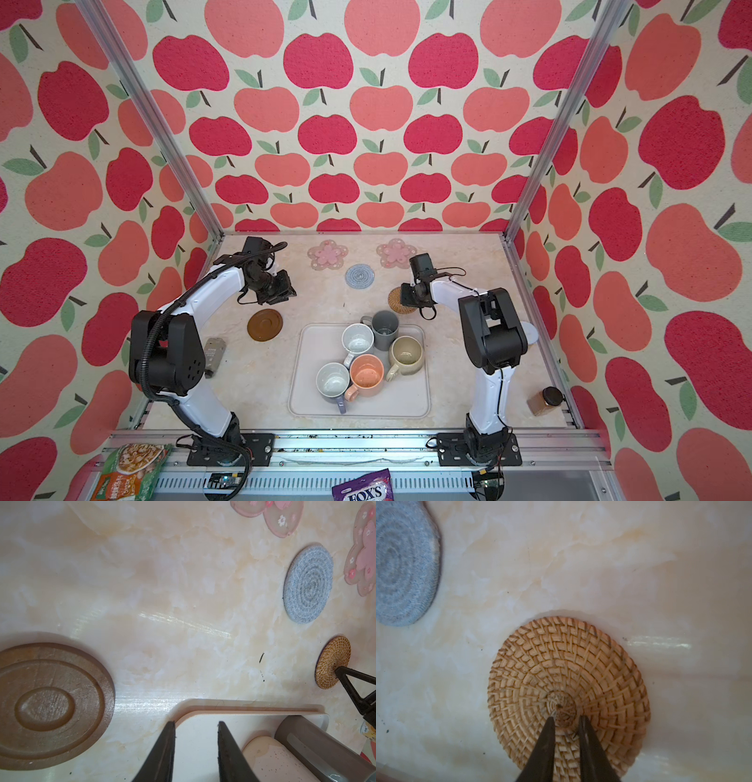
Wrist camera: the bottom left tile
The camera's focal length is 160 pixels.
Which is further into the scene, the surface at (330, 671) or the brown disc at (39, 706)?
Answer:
The surface at (330, 671).
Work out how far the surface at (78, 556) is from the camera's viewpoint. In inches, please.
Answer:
5.3in.
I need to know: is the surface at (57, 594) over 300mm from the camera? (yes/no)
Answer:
No.
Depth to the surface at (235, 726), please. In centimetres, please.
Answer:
25.0cm.
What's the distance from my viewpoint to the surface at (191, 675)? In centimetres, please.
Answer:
20.0cm.
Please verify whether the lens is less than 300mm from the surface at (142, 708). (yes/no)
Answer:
Yes.
